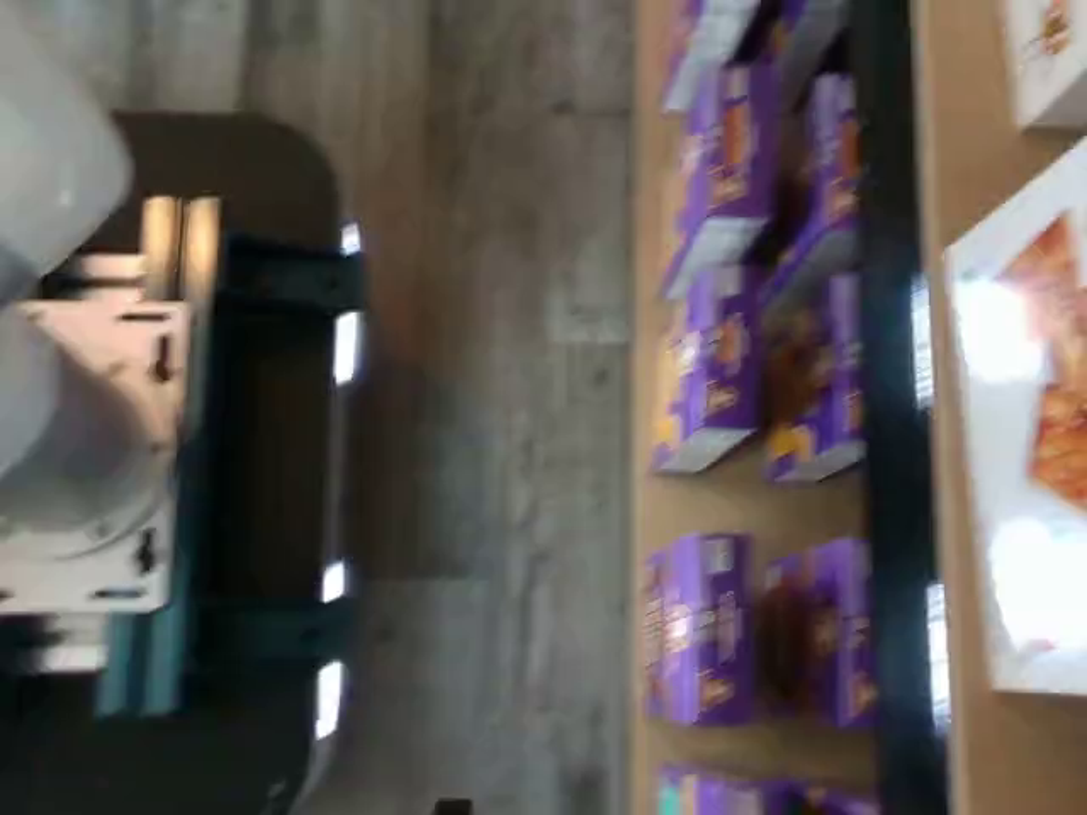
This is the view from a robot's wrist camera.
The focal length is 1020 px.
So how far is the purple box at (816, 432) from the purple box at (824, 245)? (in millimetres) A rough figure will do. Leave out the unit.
161
